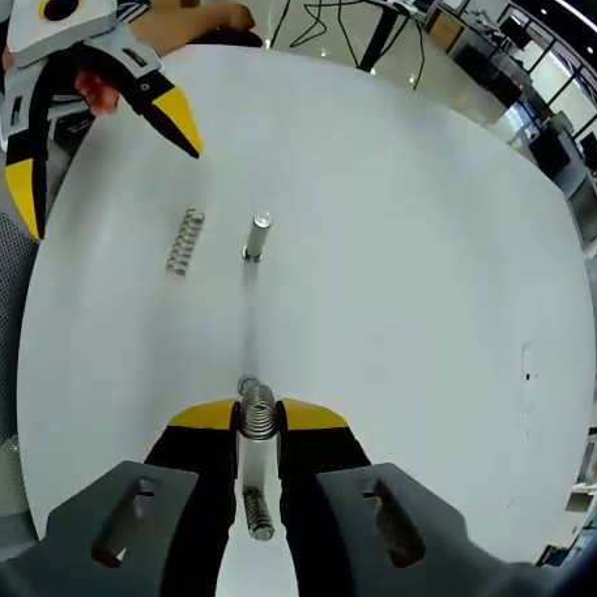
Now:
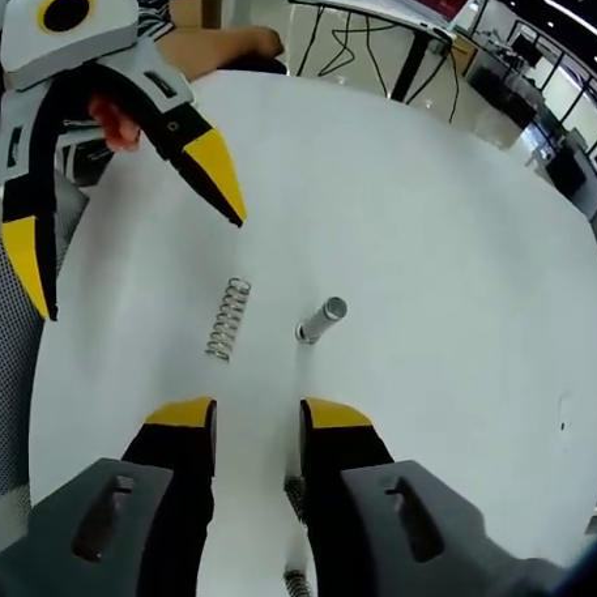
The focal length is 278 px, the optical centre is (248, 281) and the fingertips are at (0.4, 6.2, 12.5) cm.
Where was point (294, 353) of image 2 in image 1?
[240, 269]
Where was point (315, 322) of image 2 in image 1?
[254, 239]
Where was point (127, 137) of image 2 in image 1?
[108, 102]
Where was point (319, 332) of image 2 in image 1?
[260, 249]
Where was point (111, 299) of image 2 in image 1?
[92, 234]
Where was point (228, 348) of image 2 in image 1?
[184, 264]
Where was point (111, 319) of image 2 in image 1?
[91, 249]
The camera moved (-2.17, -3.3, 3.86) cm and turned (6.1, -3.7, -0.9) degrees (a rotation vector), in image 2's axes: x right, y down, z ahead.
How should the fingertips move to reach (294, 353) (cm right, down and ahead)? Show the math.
Same point in image 1: (240, 269)
Lens distortion: small
Without the rotation = (240, 269) rotated by (-6.1, 3.7, 0.9) degrees = (258, 299)
Disparity in y = 299 - 353 = -54 px
Pixels from centre = 299 - 281 = 18 px
Depth = (focal length · move down - pixels from centre · move ahead) / disparity = (278 · (-3.3) - 18 · 3.86) / (-54) = (-917.4 - 69.48) / (-54) = -986.88 / (-54) = 18.3 cm
Right of the camera ≈ 3.1 cm
Down from the camera ≈ 4.9 cm
Offset = (right, down, depth) - fingertips = (3.1, 4.9, 18.3) - (0.4, 6.2, 12.5) = (2.7, -1.3, 5.8) cm
Between the fingers? no
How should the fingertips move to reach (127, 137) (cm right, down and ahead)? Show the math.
Same point in image 1: (108, 102)
Lens distortion: too large to triangulate
Depth by eye ≈ 15.4 cm
Right of the camera ≈ -8.1 cm
Down from the camera ≈ -9.6 cm
Offset = (right, down, depth) - fingertips = (-8.1, -9.6, 15.4) - (0.4, 6.2, 12.5) = (-8.5, -15.8, 2.9) cm
Between the fingers? no
